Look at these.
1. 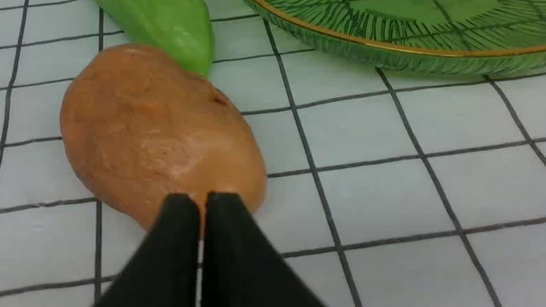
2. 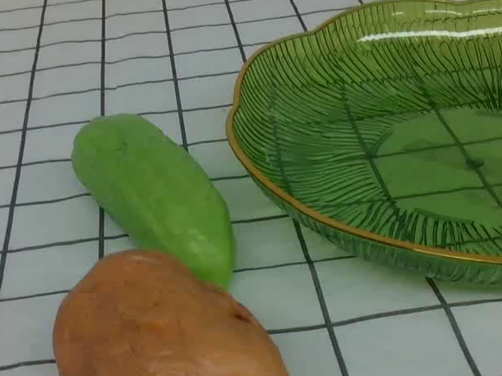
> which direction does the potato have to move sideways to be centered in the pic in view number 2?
right
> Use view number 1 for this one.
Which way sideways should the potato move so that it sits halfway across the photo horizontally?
right
